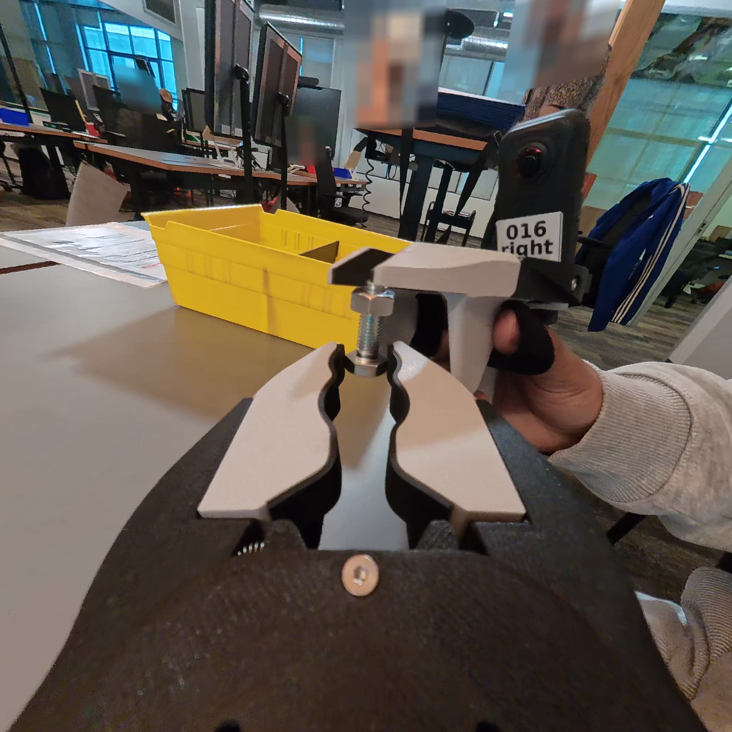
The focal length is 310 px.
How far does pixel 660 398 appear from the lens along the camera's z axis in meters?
0.183

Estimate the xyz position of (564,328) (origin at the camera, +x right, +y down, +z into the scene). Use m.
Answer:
(1.788, -0.338, 2.761)

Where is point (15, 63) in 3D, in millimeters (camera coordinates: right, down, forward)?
(-4574, -3938, 4003)

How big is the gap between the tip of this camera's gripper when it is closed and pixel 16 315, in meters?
0.388

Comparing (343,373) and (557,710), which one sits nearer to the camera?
(557,710)

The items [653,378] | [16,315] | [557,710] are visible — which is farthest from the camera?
[16,315]

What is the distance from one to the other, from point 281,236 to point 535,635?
53.8 cm

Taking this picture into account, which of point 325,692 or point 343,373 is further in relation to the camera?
point 343,373

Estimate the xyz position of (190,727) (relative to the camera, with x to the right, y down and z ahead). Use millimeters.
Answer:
(-21, 43, 37)

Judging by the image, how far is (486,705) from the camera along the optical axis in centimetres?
3.8

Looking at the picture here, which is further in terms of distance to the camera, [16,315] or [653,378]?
[16,315]

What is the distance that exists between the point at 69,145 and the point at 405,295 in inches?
196.77

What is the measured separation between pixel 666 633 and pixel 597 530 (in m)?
0.261

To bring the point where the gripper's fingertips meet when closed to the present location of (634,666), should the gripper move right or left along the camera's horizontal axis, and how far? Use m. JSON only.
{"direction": "right", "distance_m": 0.040}

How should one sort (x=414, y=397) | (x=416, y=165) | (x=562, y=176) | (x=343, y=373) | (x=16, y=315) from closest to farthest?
(x=414, y=397), (x=343, y=373), (x=562, y=176), (x=16, y=315), (x=416, y=165)

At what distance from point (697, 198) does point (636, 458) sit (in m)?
5.052

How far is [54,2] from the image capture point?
4.790m

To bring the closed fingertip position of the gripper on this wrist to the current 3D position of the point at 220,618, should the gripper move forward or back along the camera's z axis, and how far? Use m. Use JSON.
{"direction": "back", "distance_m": 0.099}

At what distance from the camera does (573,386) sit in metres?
0.170

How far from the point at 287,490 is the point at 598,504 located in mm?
1515

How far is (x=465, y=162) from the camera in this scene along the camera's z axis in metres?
1.504

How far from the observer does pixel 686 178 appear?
4231mm

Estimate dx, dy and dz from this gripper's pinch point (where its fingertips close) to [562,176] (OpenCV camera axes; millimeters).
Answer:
(109, -94, 24)

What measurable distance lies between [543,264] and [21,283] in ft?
1.757

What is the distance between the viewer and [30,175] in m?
3.301

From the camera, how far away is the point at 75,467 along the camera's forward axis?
188mm

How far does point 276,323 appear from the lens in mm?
344
